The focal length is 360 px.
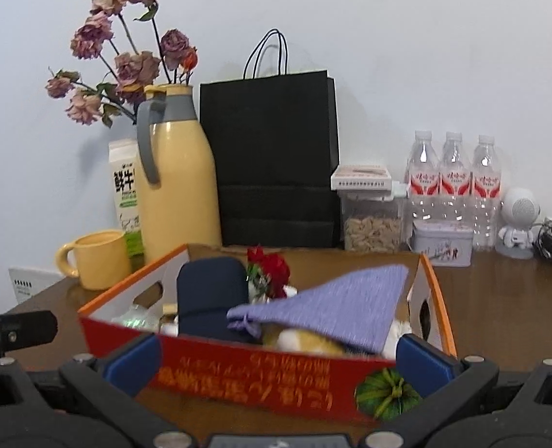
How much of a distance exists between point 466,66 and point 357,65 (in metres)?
0.220

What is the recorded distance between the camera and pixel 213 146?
2.170 feet

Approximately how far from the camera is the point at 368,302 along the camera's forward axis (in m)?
0.268

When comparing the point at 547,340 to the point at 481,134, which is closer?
the point at 547,340

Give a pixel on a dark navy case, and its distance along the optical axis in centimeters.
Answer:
(209, 294), 33.4 centimeters

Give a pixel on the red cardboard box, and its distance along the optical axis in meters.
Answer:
(260, 386), 0.254 meters

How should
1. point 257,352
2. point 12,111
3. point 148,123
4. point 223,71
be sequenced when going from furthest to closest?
point 12,111
point 223,71
point 148,123
point 257,352

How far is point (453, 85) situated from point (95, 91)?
69.4 cm

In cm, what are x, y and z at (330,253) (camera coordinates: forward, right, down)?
(44.6, 6.7, 3.6)

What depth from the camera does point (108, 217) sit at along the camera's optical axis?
899mm

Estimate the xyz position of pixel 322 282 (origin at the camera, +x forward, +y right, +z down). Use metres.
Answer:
(0.458, 0.060, 0.075)

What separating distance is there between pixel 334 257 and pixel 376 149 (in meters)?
0.324

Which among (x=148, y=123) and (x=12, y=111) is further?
(x=12, y=111)

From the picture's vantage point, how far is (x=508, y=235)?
1.946ft

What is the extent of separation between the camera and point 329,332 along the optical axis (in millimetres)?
252

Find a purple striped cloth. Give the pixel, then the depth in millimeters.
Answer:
[338,308], 269 millimeters

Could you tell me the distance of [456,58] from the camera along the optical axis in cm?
58.5

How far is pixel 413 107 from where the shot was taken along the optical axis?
0.636m

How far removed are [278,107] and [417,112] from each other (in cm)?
26.9

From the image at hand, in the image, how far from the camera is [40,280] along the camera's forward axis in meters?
1.051
